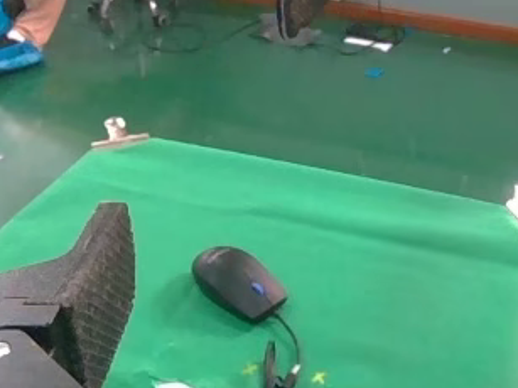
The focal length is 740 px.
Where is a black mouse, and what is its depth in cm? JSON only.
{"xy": [238, 280], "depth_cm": 72.2}
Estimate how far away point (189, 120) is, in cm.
253.9
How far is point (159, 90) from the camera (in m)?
2.723
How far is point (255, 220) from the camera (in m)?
0.843
